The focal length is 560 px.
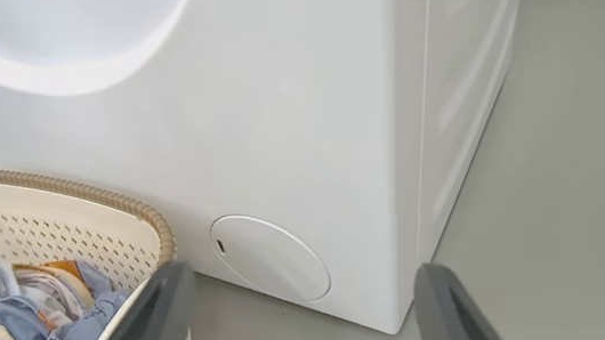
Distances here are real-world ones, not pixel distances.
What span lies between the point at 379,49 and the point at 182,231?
0.875ft

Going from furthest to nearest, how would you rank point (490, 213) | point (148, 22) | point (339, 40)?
point (490, 213) > point (148, 22) > point (339, 40)

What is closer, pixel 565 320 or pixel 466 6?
pixel 466 6

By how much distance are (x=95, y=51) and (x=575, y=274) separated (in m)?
0.427

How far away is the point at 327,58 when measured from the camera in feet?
0.958

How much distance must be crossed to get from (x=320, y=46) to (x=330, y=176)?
0.299ft

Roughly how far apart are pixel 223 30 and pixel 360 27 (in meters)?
0.080

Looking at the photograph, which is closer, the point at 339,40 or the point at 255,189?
the point at 339,40

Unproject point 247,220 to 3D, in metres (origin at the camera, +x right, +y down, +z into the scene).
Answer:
(-0.040, 0.038, 0.423)

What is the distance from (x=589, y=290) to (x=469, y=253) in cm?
10.1

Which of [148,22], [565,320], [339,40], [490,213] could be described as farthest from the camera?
[490,213]

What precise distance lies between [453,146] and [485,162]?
14.7 cm

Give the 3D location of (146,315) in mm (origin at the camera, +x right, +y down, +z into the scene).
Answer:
(-25, 24, 90)

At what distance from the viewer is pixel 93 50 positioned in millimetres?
389

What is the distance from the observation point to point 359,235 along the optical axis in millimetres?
378

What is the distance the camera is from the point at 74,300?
18.04 inches

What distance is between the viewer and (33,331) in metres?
0.435

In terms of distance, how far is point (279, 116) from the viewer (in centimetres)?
33.5

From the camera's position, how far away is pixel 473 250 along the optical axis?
1.723 feet

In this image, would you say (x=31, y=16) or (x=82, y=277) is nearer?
(x=31, y=16)

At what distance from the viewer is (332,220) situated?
0.378 metres

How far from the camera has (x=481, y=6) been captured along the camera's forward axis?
43.2 centimetres

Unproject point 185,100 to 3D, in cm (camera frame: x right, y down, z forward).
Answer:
(-7.4, -4.4, 36.1)
